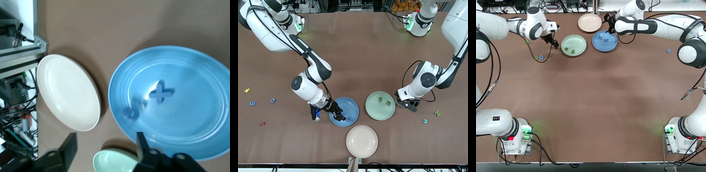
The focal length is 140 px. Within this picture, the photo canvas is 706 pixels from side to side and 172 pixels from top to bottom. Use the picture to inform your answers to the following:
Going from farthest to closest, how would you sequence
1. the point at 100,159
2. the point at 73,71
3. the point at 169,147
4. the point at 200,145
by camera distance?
the point at 100,159 → the point at 73,71 → the point at 169,147 → the point at 200,145

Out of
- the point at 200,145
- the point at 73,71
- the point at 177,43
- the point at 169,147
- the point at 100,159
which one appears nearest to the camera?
the point at 177,43

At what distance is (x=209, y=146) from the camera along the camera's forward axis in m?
0.204

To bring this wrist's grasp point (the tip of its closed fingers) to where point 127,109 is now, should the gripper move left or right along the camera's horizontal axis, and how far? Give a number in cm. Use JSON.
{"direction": "right", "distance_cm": 3.3}

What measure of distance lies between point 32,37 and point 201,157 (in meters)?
0.415

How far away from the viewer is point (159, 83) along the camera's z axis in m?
0.216

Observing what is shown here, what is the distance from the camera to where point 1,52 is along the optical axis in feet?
0.897

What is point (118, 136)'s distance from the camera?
1.080 ft

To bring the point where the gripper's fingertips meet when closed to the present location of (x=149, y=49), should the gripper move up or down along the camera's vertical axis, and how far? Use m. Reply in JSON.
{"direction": "up", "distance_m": 0.111}

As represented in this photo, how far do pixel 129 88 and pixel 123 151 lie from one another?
16.9cm

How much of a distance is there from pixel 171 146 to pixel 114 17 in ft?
0.787

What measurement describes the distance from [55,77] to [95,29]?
17.1 cm

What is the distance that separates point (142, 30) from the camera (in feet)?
0.670

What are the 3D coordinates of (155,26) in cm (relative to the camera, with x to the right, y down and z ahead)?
(5.5, -8.4, 19.3)

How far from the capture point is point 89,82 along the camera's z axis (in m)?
0.293

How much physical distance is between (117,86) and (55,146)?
441 mm

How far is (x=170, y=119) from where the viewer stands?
0.232 m

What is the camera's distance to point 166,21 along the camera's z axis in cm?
18.3

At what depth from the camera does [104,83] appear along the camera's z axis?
284 millimetres

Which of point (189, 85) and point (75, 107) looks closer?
point (189, 85)

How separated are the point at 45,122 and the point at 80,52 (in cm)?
34.3

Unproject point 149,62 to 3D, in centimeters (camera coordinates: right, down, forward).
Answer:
(5.0, -3.6, 20.6)

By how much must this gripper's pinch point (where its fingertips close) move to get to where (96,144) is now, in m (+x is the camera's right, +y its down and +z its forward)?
(-0.044, 0.103, 0.226)

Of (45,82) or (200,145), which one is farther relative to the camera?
(45,82)

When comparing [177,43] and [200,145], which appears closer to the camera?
[177,43]

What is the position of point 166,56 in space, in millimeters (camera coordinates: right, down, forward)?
(70, -41, 191)

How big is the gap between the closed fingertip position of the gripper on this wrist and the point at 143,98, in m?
0.107
